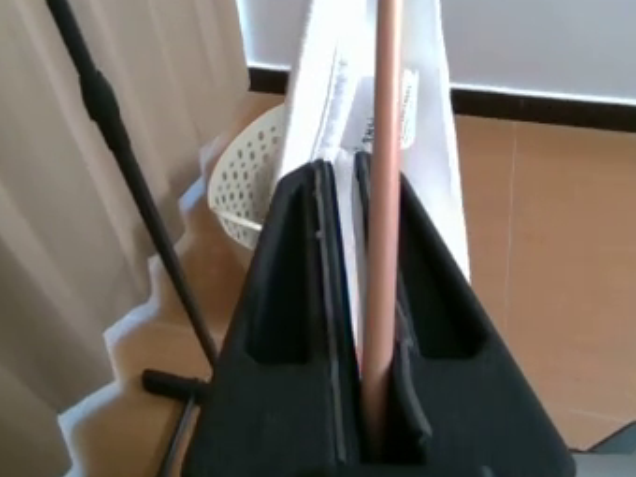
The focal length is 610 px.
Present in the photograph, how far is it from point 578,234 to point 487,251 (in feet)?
0.71

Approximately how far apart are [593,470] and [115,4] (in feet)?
3.50

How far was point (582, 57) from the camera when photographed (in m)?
1.48

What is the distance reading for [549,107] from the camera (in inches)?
63.12

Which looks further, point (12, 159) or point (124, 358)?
point (124, 358)

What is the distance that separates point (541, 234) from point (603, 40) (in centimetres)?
48.3

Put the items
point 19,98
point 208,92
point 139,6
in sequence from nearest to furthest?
point 19,98 → point 139,6 → point 208,92

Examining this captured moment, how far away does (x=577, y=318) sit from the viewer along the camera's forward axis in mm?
1300

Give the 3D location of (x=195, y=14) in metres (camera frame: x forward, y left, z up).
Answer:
(1.337, 0.277, 0.508)

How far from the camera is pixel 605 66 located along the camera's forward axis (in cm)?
148.5

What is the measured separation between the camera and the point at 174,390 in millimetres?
1260

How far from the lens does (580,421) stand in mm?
1167

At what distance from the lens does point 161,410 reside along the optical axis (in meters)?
1.26

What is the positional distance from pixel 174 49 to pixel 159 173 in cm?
27.6

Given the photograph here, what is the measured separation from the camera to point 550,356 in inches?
49.34

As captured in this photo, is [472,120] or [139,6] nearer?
[139,6]

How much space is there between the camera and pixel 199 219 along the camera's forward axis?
61.50 inches

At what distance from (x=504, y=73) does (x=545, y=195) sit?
338mm

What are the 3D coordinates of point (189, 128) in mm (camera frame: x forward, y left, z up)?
(1461, 313, 271)

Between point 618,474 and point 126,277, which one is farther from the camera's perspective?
point 126,277

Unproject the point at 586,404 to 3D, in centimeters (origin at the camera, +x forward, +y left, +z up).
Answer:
(118.5, -50.6, -31.3)

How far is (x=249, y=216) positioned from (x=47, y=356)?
1.657ft

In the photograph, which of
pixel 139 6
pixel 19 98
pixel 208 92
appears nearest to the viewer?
pixel 19 98
